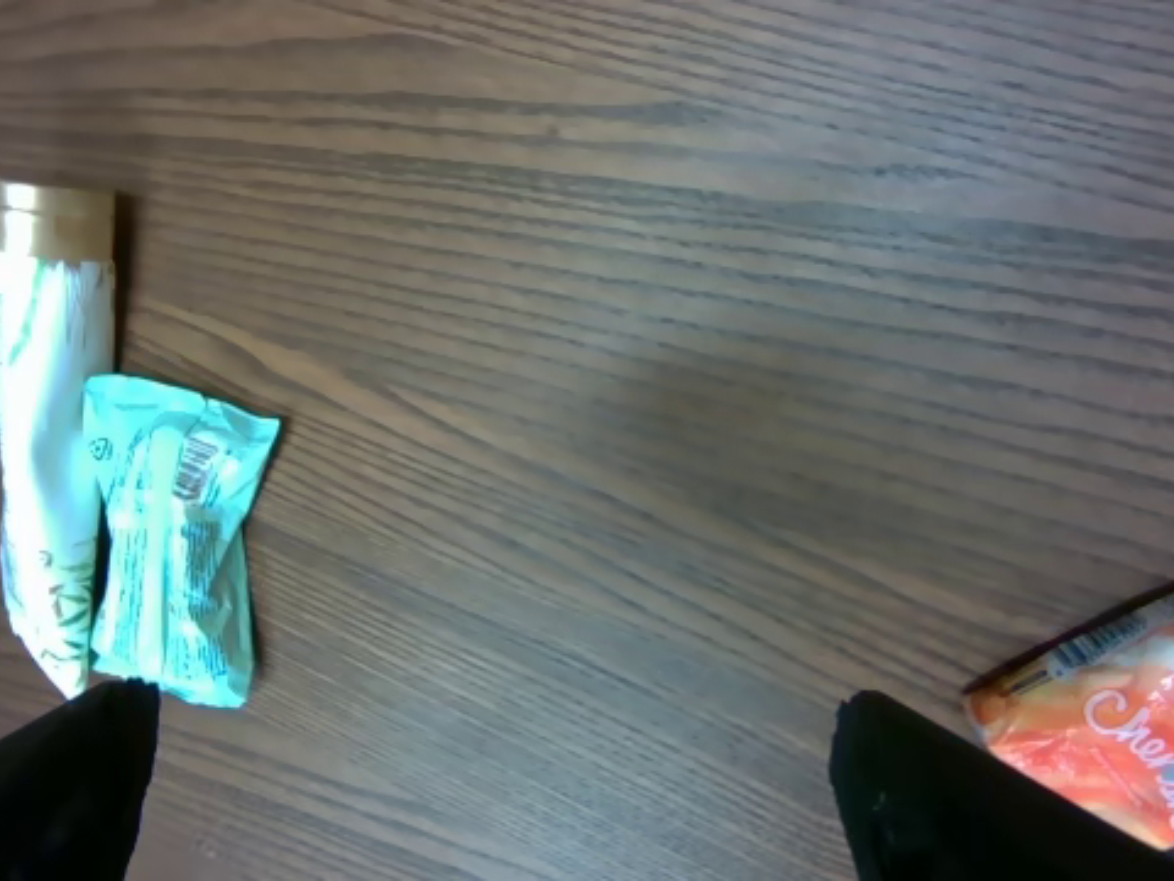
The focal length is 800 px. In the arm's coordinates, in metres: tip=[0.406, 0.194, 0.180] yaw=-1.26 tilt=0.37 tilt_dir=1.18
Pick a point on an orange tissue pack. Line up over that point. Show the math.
Orange tissue pack: at (1138, 713)
Where the gripper would land: (654, 440)
Gap right in the image ≈ 0.135 m
Gap up in the image ≈ -0.060 m
Image right, in the arm's axes = (cos(yaw), sin(yaw)) = (cos(-1.26), sin(-1.26)) = (0.306, -0.952)
Image up, in the arm's axes = (-sin(yaw), cos(yaw)) = (0.952, 0.306)
Move = gap right · image right + gap up · image up = 0.135 · (0.306, -0.952) + (-0.060) · (0.952, 0.306) = (-0.016, -0.147) m
Target = tip + move = (0.406, 0.194) + (-0.016, -0.147) = (0.390, 0.047) m
Distance to move = √((-0.016)² + (-0.147)²) = 0.148 m
Lined up to begin with (within 0.02 m)? 0.148 ≥ 0.02, so no
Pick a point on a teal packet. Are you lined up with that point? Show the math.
Teal packet: at (177, 539)
Where the gripper would land: (654, 440)
Gap right in the image ≈ -0.175 m
Gap up in the image ≈ -0.044 m
Image right, in the arm's axes = (cos(yaw), sin(yaw)) = (cos(-1.26), sin(-1.26)) = (0.306, -0.952)
Image up, in the arm's axes = (-sin(yaw), cos(yaw)) = (0.952, 0.306)
Move = gap right · image right + gap up · image up = -0.175 · (0.306, -0.952) + (-0.044) · (0.952, 0.306) = (-0.095, 0.153) m
Target = tip + move = (0.406, 0.194) + (-0.095, 0.153) = (0.311, 0.347) m
Distance to move = √((-0.095)² + 0.153²) = 0.180 m
Lined up (within 0.02 m)? 0.180 ≥ 0.02, so no
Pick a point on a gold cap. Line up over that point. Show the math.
Gold cap: at (45, 223)
Where the gripper would land: (654, 440)
Gap right in the image ≈ -0.214 m
Gap up in the image ≈ 0.073 m
Image right, in the arm's axes = (cos(yaw), sin(yaw)) = (cos(-1.26), sin(-1.26)) = (0.306, -0.952)
Image up, in the arm's axes = (-sin(yaw), cos(yaw)) = (0.952, 0.306)
Move = gap right · image right + gap up · image up = -0.214 · (0.306, -0.952) + 0.073 · (0.952, 0.306) = (0.004, 0.226) m
Target = tip + move = (0.406, 0.194) + (0.004, 0.226) = (0.410, 0.420) m
Distance to move = √(0.004² + 0.226²) = 0.226 m
Lined up to begin with (within 0.02 m)? 0.226 ≥ 0.02, so no
